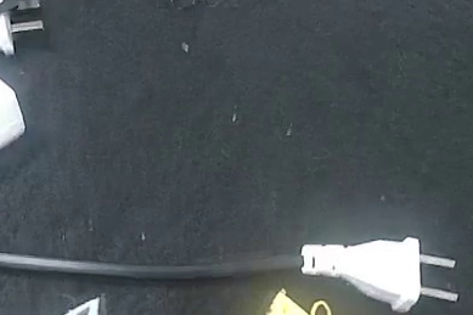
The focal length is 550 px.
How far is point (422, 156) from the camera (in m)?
0.23
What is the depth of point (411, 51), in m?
0.26
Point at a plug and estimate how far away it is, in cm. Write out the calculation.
Location: (383, 268)
Opposite edges: (376, 241), (381, 300)
Size in pixels = sqrt((381 - 376)**2 + (300 - 241)**2) = 59 px
Physical size ~ 2.1 cm
Depth = focal length * physical size / size in pixels = 550 * 2.1 / 59 = 19.6 cm
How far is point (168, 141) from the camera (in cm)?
22.7
